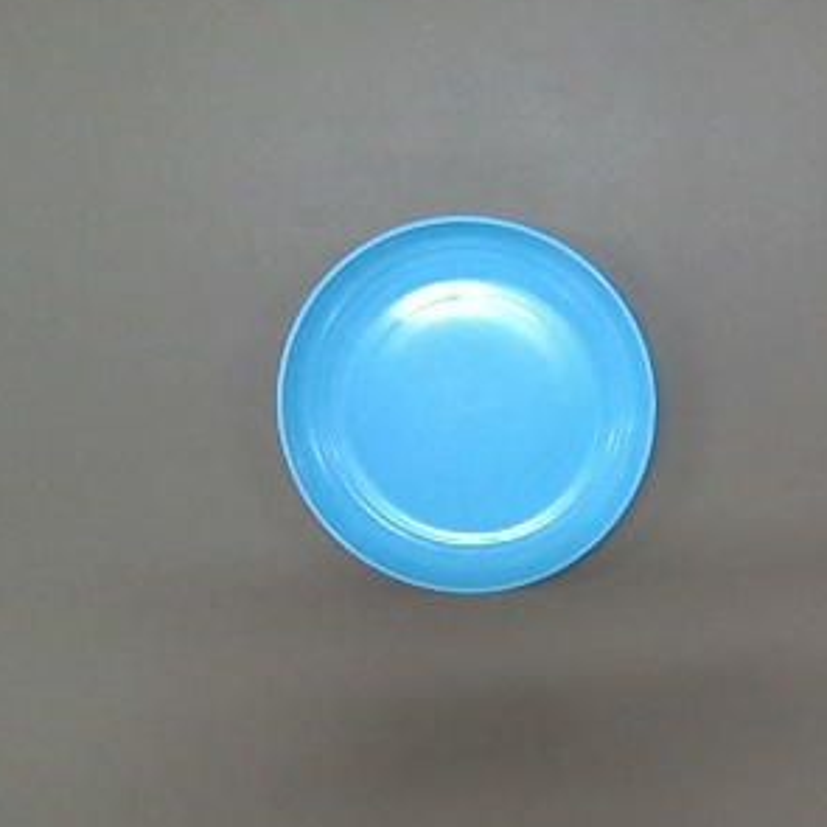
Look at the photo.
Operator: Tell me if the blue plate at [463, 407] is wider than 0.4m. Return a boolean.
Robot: False
